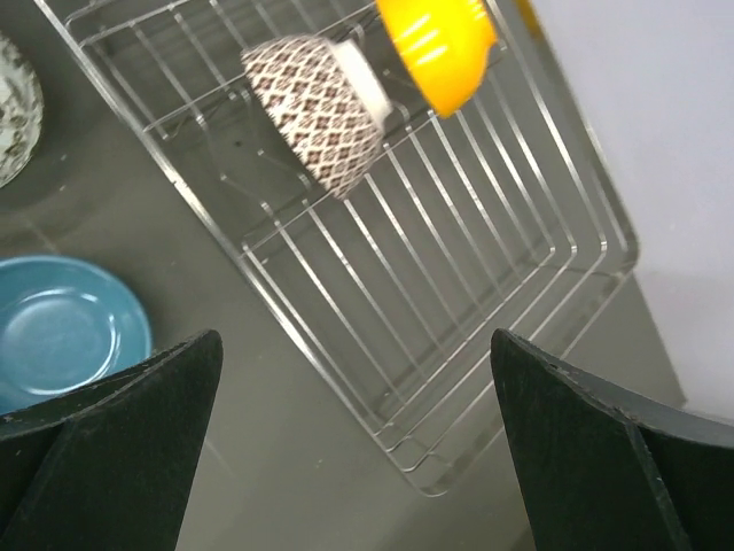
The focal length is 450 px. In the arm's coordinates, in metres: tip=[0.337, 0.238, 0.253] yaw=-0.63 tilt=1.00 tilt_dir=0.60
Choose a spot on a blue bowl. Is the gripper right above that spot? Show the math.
Blue bowl: at (62, 327)
Going straight down, the gripper lands at: (220, 315)
Error right in the image ≈ -0.104 m
Error up in the image ≈ -0.007 m
Image right, in the arm's axes = (cos(yaw), sin(yaw)) = (cos(-0.63), sin(-0.63)) = (0.808, -0.589)
Image up, in the arm's axes = (-sin(yaw), cos(yaw)) = (0.589, 0.808)
Move = error right * image right + error up * image up = -0.104 * (0.808, -0.589) + (-0.007) * (0.589, 0.808) = (-0.088, 0.056) m
Goal = tip + move = (0.337, 0.238) + (-0.088, 0.056) = (0.249, 0.294) m
Length of the move = sqrt((-0.088)^2 + 0.056^2) = 0.104 m
Lined up (within 0.02 m)? 0.104 >= 0.02, so no
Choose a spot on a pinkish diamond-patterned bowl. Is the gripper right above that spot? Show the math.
Pinkish diamond-patterned bowl: at (322, 110)
Going straight down, the gripper lands at: (220, 315)
Error right in the image ≈ 0.031 m
Error up in the image ≈ 0.123 m
Image right, in the arm's axes = (cos(yaw), sin(yaw)) = (cos(-0.63), sin(-0.63)) = (0.808, -0.589)
Image up, in the arm's axes = (-sin(yaw), cos(yaw)) = (0.589, 0.808)
Move = error right * image right + error up * image up = 0.031 * (0.808, -0.589) + 0.123 * (0.589, 0.808) = (0.097, 0.081) m
Goal = tip + move = (0.337, 0.238) + (0.097, 0.081) = (0.434, 0.319) m
Length of the move = sqrt(0.097^2 + 0.081^2) = 0.126 m
Lined up (within 0.02 m)? 0.126 >= 0.02, so no
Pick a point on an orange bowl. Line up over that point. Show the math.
Orange bowl: at (439, 40)
Going straight down, the gripper lands at: (220, 315)
Error right in the image ≈ 0.118 m
Error up in the image ≈ 0.193 m
Image right, in the arm's axes = (cos(yaw), sin(yaw)) = (cos(-0.63), sin(-0.63)) = (0.808, -0.589)
Image up, in the arm's axes = (-sin(yaw), cos(yaw)) = (0.589, 0.808)
Move = error right * image right + error up * image up = 0.118 * (0.808, -0.589) + 0.193 * (0.589, 0.808) = (0.209, 0.086) m
Goal = tip + move = (0.337, 0.238) + (0.209, 0.086) = (0.546, 0.324) m
Length of the move = sqrt(0.209^2 + 0.086^2) = 0.226 m
Lined up to begin with (within 0.02 m)? 0.226 >= 0.02, so no
